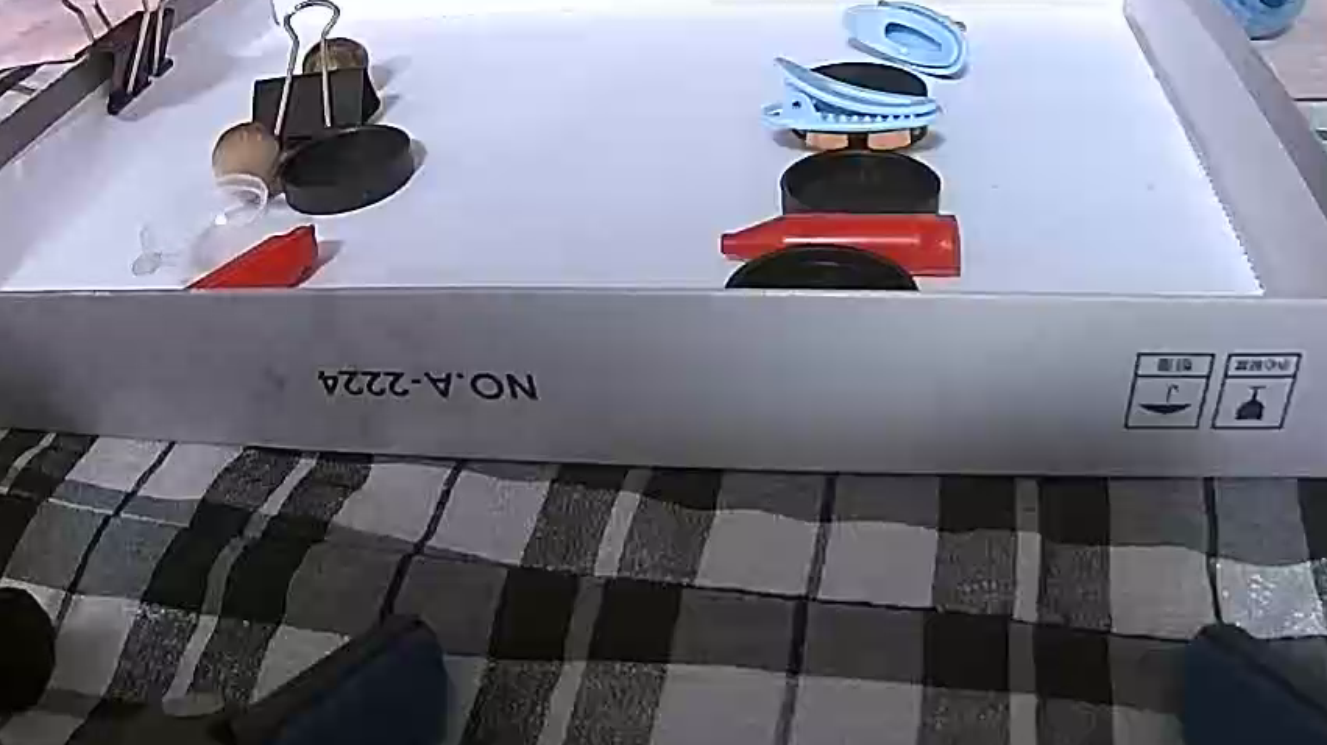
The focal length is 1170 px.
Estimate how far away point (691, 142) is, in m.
0.268
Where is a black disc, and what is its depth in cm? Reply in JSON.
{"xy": [849, 180], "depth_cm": 24.2}
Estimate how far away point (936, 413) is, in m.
0.170
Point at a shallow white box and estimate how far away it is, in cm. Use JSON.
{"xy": [1221, 222], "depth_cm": 24.0}
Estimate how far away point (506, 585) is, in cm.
16.1
